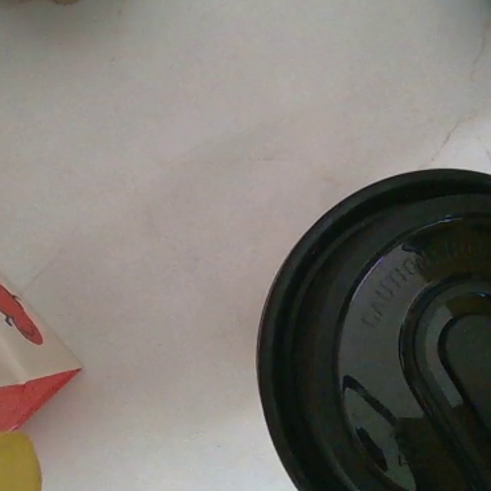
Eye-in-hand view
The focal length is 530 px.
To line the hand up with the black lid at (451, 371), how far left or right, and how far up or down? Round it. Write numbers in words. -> Right by three centimetres, then up by one centimetre
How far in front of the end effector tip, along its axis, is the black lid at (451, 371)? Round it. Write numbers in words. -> Two centimetres
